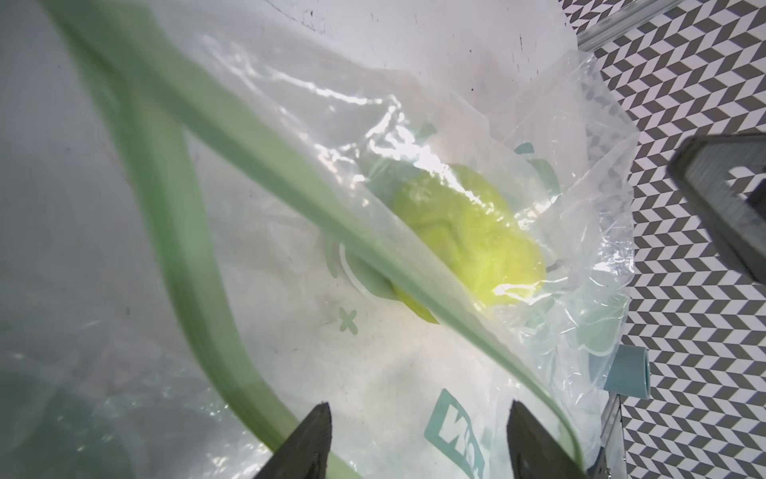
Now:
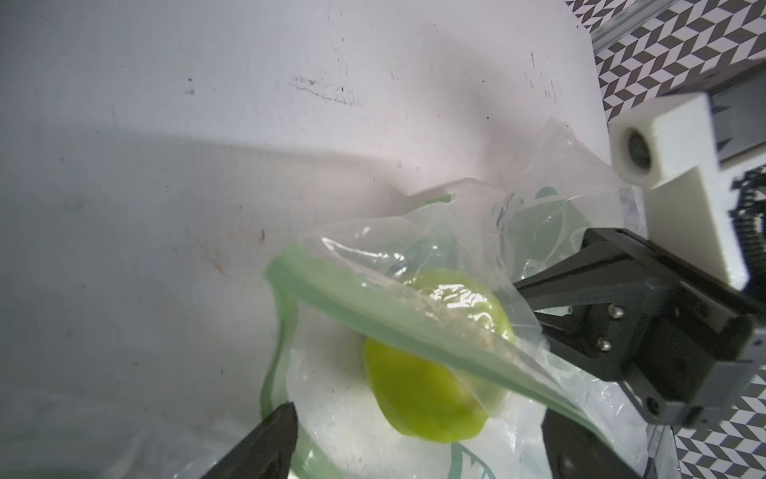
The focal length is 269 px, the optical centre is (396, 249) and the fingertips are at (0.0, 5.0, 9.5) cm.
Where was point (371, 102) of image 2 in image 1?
[346, 39]
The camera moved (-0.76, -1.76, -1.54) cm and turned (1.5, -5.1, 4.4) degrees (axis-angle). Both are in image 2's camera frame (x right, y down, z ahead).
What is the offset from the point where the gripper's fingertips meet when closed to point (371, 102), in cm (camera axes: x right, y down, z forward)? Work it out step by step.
Same point in image 1: (346, 39)
Lens distortion: small
Corrected for the turn = (346, 39) rotated by (-1.5, 5.1, -4.4) degrees = (356, 56)
Shift in y = 56 - 102 = -46 px
Pixels from centre = 56 - 249 = -193 px
Depth = (focal length * move down - pixels from centre * move ahead) / shift = (269 * (-1.76) - (-193) * (-1.54)) / (-46) = (-473.44 - 297.22) / (-46) = -770.66 / (-46) = 16.8 cm
Right of the camera ~ -1.6 cm
Down from the camera ~ -8.7 cm
From the fingertips = (right, down, depth) - fingertips = (-1.6, -8.7, 16.8) - (0.0, 5.0, 9.5) = (-1.6, -13.7, 7.3) cm
Would closing now pinch that exact spot? no
